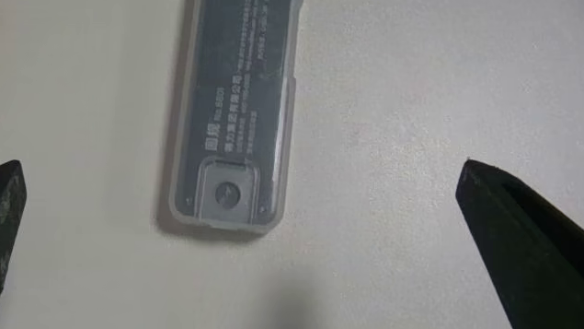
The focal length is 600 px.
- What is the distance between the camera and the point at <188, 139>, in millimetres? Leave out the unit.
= 182
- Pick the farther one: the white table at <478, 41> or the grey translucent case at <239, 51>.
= white table
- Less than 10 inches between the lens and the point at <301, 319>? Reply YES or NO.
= YES
